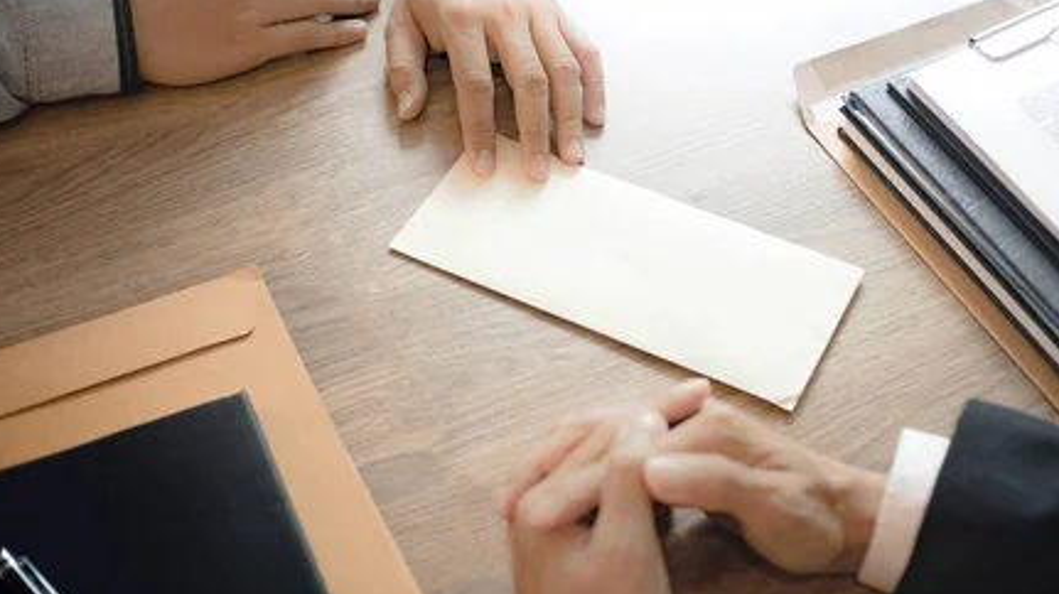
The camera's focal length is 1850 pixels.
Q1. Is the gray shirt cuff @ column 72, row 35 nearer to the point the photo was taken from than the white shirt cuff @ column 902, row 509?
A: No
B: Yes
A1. A

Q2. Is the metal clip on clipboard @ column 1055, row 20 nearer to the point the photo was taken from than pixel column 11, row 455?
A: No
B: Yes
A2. A

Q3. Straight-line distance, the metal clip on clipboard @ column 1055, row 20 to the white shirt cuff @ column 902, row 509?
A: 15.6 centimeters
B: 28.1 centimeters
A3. B

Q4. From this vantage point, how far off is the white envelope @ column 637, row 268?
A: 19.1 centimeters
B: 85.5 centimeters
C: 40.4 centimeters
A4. B

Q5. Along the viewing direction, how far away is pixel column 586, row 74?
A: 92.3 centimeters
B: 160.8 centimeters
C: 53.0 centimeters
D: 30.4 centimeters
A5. A

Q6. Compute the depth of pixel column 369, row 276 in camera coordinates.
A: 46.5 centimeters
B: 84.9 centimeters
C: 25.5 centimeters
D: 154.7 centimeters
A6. B

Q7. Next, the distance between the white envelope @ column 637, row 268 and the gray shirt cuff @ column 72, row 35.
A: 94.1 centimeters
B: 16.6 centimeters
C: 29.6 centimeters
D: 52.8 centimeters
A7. C

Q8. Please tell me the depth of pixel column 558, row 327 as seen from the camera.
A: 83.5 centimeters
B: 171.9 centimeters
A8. A

